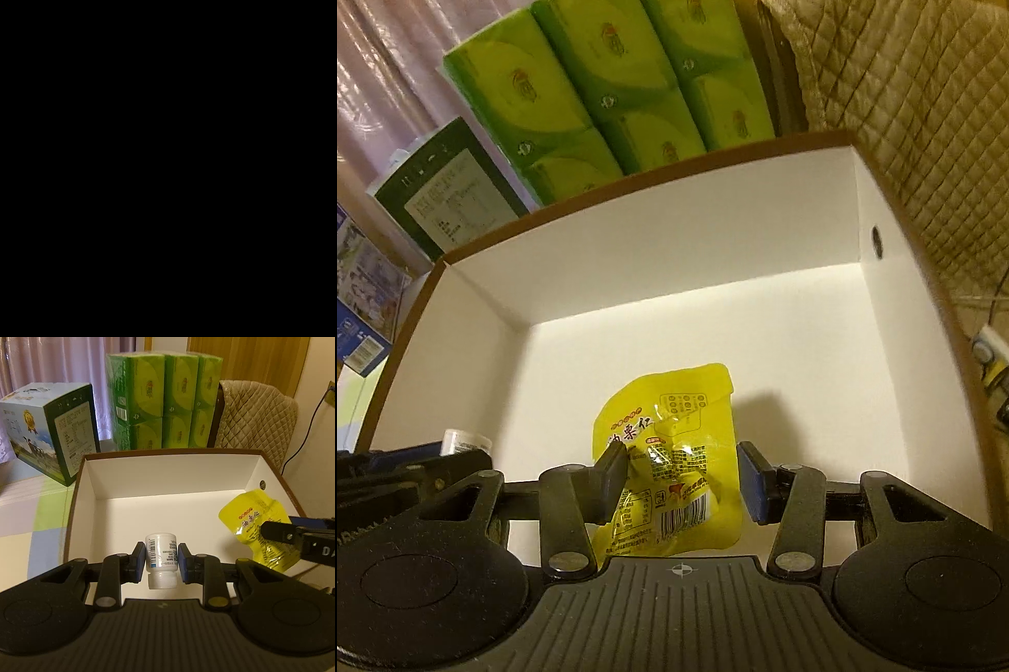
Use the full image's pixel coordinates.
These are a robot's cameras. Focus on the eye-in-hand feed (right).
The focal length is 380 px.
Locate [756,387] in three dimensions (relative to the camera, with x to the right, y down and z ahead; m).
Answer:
(0.055, 0.034, 0.253)

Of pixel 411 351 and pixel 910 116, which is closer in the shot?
pixel 411 351

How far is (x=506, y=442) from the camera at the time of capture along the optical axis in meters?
0.304

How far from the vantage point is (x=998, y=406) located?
0.420m

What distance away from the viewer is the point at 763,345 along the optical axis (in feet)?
0.880

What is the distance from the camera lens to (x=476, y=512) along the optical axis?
66 millimetres

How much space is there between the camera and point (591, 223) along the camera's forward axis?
0.867ft

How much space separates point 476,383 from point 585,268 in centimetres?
14.7

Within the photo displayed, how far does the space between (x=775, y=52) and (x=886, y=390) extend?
371mm

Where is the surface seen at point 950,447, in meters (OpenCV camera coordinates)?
(0.106, 0.041, 0.115)

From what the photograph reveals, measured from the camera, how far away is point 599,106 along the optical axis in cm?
28.8

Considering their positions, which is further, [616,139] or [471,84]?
[616,139]

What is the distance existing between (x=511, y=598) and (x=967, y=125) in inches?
24.08

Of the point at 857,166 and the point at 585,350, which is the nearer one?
the point at 857,166

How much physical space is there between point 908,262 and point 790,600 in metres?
0.157

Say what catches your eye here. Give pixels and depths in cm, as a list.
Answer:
- yellow packet (669,459): 12.6 cm

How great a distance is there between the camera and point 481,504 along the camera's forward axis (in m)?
0.069

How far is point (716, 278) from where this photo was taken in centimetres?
30.3
